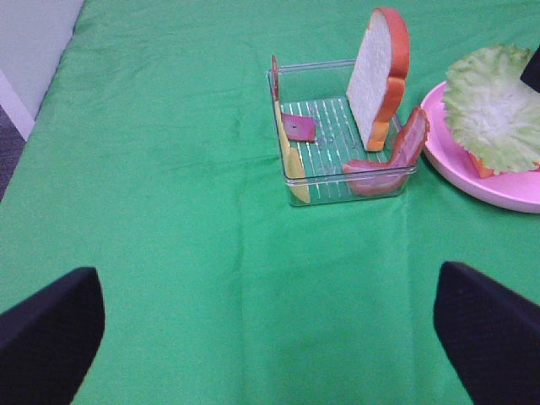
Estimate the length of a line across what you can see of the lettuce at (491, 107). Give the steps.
Physical size ≈ 12.4 cm
Opposite edges: (487, 47), (497, 172)
Apparent size = √((497 − 487)² + (172 − 47)²) = 125 px
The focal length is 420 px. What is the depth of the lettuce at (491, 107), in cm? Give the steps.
Distance from the camera = focal length × physical size / apparent size = 420 × 12.4 / 125 = 41.7 cm
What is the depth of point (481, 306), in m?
0.099
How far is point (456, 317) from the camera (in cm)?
11.0
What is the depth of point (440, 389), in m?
0.328
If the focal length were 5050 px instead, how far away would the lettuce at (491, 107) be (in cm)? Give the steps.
Distance from the camera = focal length × physical size / apparent size = 5050 × 12.4 / 125 = 501.0 cm
